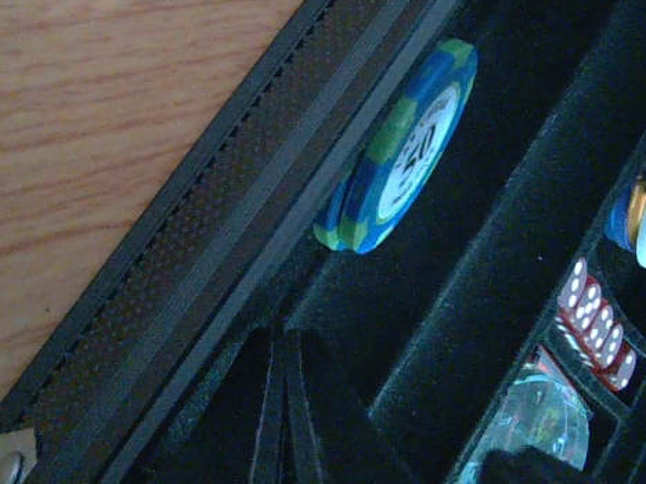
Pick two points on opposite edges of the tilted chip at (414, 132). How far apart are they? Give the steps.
Physical span ~ 3.8 cm
Endpoints: (343, 247), (470, 44)
Span in the image = sqrt((470 - 343)**2 + (247 - 44)**2) = 239 px
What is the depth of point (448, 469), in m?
0.12
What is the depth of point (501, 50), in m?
0.12
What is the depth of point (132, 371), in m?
0.07
